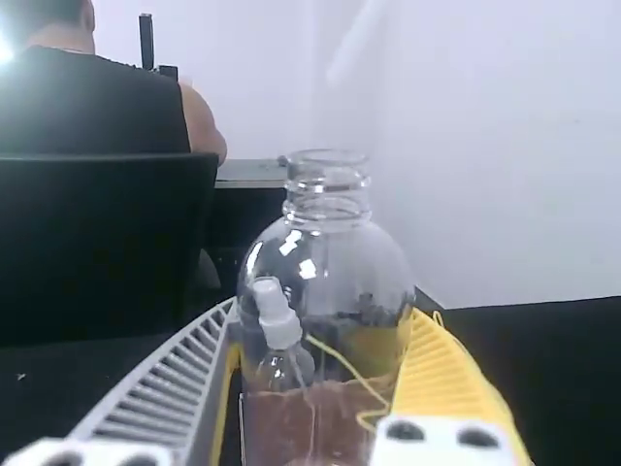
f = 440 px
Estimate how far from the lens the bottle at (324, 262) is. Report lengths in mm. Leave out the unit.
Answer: 102
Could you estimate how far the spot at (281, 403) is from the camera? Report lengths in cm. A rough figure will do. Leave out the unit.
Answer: 11
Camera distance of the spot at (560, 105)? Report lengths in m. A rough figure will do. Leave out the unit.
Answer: 0.87
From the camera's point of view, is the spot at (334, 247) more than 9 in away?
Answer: no
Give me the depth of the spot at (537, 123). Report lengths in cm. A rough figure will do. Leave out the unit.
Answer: 93
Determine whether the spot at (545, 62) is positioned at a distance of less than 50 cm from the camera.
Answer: no
